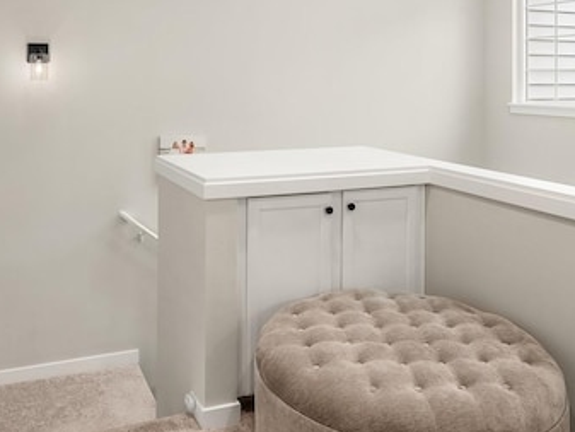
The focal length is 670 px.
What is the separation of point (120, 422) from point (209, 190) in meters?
2.13

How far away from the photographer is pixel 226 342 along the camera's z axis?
7.53ft

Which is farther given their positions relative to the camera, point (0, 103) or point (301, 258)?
point (0, 103)

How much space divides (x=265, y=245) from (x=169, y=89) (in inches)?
87.2

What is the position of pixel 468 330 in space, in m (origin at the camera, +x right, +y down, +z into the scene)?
(0.52, 0.33, 2.02)

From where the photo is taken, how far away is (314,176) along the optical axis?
234 centimetres

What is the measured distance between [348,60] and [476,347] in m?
3.27

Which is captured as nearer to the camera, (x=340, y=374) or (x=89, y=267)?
(x=340, y=374)

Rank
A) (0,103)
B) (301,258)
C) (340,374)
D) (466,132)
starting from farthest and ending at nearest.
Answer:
(466,132) > (0,103) > (301,258) > (340,374)

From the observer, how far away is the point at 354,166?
8.21 feet

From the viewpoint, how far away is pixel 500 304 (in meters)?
2.30

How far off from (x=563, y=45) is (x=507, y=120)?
678 mm

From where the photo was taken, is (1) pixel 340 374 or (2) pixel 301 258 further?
(2) pixel 301 258

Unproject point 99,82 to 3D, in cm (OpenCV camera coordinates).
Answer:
(-116, -82, 401)

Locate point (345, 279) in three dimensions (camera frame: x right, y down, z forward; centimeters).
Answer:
(21, 23, 249)

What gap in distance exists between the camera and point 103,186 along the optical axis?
410 cm

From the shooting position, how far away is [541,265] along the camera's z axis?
2.14m

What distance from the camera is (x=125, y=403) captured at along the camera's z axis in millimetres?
3923

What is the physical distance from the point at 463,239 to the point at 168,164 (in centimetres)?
112

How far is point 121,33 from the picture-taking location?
13.2ft

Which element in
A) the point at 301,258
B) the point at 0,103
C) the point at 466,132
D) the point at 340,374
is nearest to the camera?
the point at 340,374

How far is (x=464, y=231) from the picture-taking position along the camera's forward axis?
244 cm

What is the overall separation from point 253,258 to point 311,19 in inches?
111
